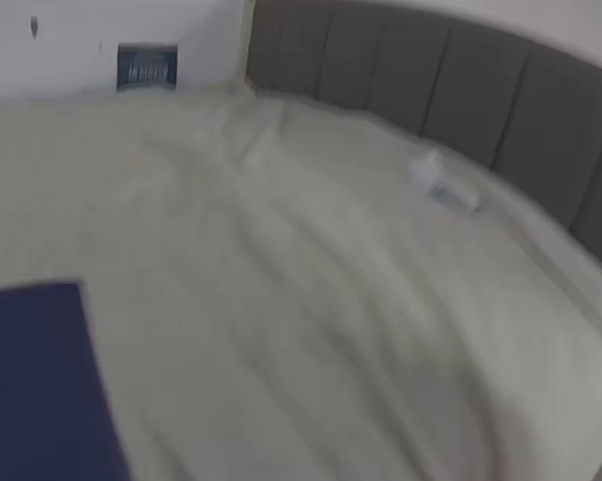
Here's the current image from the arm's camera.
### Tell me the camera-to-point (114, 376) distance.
206 millimeters.

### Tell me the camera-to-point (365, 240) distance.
451 millimeters.

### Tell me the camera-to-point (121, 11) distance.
1040 millimeters.

